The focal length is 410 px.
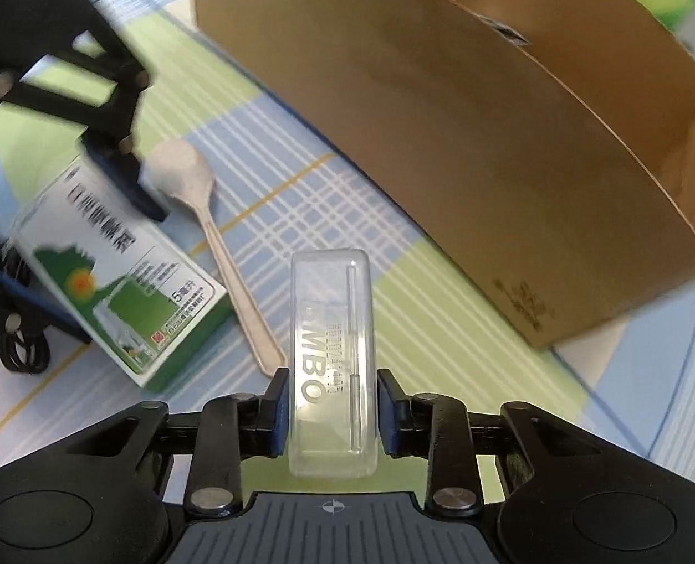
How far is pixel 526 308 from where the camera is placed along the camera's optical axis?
0.204 meters

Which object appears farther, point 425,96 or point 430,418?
point 425,96

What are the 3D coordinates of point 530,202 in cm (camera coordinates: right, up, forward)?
(7.6, 3.3, 15.9)

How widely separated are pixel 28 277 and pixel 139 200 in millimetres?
77

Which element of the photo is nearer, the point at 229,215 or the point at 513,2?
the point at 229,215

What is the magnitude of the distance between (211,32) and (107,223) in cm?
18.3

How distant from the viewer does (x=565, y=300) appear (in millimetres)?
178

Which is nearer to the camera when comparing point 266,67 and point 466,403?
point 466,403

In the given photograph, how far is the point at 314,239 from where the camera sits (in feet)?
0.728

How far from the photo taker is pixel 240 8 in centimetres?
20.8

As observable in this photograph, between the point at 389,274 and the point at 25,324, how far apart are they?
178 mm

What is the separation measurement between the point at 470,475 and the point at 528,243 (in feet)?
0.446

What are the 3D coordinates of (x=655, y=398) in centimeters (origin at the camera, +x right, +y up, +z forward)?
(22.3, -8.4, 22.9)

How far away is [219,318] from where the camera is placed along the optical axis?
18.1 cm

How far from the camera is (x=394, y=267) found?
0.225 m

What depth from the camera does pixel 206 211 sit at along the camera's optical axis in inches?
7.86

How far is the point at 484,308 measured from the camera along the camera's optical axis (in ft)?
0.744
